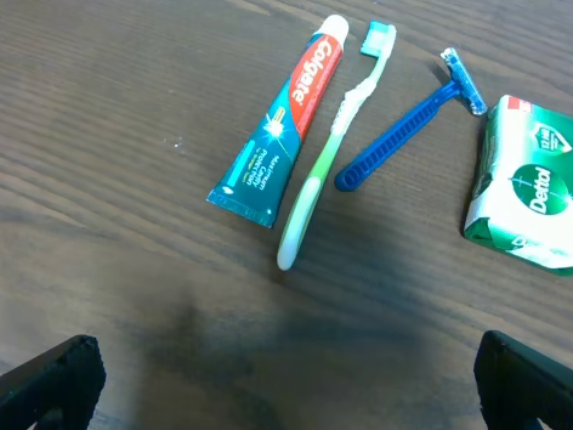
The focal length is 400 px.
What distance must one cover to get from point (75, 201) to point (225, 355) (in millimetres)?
105

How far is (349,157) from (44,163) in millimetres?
160

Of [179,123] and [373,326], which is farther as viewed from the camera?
[179,123]

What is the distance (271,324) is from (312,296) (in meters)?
0.02

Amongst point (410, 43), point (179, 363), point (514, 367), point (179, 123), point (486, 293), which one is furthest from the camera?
point (410, 43)

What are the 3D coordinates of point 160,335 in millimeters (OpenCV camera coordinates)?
(-54, 52, 168)

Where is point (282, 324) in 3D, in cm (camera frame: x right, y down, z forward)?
(-0.2, 4.9, 17.5)

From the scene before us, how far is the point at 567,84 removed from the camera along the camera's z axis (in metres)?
0.27

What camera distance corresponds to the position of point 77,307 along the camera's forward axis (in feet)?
0.55

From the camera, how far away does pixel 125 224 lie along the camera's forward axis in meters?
0.19

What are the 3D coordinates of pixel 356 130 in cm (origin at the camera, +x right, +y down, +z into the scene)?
(4.0, -4.9, 22.9)

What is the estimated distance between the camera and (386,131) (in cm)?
22.5

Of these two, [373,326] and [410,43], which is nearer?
[373,326]

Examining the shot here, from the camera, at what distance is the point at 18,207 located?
186mm

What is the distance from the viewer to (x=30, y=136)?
0.20m

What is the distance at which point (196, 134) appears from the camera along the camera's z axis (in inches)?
8.50

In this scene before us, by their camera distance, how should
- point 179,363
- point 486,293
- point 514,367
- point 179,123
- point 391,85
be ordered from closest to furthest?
point 514,367 → point 179,363 → point 486,293 → point 179,123 → point 391,85

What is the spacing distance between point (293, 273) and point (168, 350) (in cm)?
6.4

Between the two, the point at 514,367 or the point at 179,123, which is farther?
the point at 179,123

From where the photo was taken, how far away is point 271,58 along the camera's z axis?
0.25 meters

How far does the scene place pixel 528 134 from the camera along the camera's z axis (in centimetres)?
20.4

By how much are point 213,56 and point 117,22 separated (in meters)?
0.07

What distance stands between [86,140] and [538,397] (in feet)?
0.71
